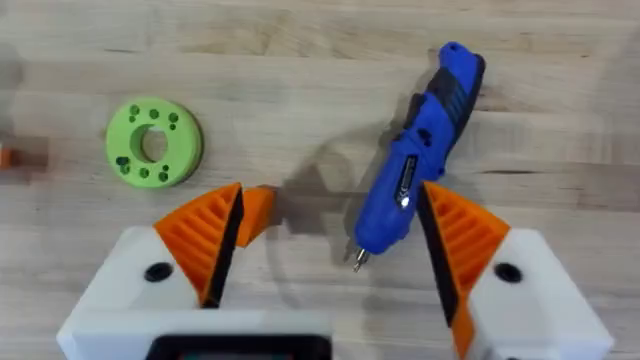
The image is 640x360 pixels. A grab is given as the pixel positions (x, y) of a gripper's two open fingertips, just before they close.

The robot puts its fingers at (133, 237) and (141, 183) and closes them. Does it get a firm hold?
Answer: No

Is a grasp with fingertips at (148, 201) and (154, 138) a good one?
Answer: Yes

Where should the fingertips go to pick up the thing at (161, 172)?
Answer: [[159, 141], [164, 90]]

